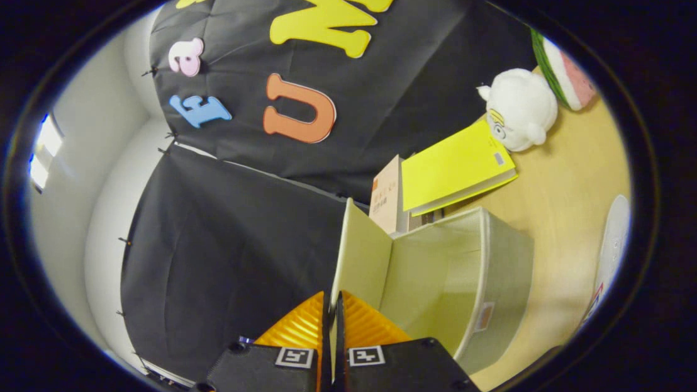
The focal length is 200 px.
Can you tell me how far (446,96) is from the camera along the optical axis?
48.6cm

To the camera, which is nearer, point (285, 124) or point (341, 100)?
point (341, 100)

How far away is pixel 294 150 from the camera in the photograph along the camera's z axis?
2.761ft

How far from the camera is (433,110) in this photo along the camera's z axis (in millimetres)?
549

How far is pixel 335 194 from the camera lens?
3.441 ft

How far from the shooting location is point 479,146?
35.6cm

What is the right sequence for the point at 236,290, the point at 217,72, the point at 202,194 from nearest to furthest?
the point at 217,72, the point at 236,290, the point at 202,194

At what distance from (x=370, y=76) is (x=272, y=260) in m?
0.919

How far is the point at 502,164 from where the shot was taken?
29.6 centimetres

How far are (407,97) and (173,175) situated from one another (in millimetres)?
1223

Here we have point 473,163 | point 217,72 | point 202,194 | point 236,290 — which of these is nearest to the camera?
point 473,163

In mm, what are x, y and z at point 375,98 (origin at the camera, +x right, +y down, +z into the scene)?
(92, -355, 570)

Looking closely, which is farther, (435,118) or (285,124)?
(285,124)

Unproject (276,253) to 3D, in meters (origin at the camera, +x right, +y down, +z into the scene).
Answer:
(-0.328, 0.299, 0.853)

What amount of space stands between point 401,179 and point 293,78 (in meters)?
0.510

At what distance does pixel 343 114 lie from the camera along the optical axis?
652mm

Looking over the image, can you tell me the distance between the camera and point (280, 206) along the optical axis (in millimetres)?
937

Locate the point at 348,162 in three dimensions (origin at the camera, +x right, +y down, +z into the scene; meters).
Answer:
(0.003, -0.161, 0.847)

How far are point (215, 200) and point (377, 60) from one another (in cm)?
97.3

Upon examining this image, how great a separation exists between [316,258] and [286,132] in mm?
655

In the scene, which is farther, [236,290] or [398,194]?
[236,290]

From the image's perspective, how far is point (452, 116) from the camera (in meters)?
0.541

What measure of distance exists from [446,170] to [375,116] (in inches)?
13.97
